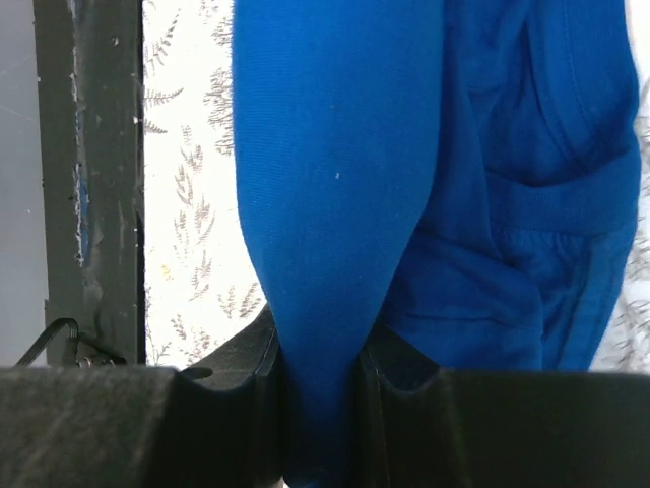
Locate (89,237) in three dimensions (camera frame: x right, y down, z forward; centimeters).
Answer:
(-17.6, -0.8, 29.6)

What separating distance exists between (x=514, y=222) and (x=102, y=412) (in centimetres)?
13.5

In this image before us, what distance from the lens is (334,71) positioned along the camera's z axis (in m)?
0.077

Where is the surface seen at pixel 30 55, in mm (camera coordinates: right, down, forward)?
(-226, -148, 304)

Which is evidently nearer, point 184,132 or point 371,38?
point 371,38

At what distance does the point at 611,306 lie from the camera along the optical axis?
0.129 meters

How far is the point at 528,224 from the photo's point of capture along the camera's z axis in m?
0.134

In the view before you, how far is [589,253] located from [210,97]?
7.43 inches

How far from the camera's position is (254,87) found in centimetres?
8.0

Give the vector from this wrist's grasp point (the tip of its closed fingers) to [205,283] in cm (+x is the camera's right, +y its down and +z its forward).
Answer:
(-6.9, 0.1, 8.5)

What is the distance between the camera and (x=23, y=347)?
385 mm

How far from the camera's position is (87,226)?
0.295 meters

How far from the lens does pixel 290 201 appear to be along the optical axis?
8.1 cm

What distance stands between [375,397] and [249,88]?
6.4 cm

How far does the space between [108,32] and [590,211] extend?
28.7cm

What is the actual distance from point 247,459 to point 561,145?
0.128 meters

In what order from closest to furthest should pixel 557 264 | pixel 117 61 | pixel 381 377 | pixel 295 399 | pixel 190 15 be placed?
pixel 381 377, pixel 295 399, pixel 557 264, pixel 190 15, pixel 117 61

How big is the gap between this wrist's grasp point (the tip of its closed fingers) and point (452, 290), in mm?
48

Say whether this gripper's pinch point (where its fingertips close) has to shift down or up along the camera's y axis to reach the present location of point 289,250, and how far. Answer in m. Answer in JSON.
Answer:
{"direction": "up", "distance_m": 0.019}

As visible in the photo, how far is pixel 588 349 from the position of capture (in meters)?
0.134

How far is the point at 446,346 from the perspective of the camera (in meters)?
0.144

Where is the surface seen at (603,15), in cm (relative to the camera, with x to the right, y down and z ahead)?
(8.3, -6.9, 11.7)

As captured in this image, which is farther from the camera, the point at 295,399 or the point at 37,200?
the point at 37,200

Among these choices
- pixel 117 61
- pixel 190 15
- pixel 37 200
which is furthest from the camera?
pixel 37 200

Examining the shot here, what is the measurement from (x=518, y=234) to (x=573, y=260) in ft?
0.062

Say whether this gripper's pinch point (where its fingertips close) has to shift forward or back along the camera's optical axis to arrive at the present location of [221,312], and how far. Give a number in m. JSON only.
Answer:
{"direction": "forward", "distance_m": 0.082}

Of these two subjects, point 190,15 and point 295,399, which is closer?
point 295,399
